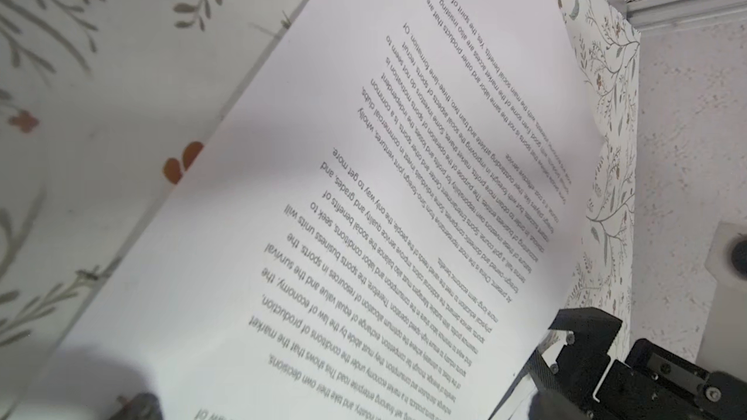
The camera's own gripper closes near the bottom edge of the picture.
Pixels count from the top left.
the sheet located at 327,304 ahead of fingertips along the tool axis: 1.9 in
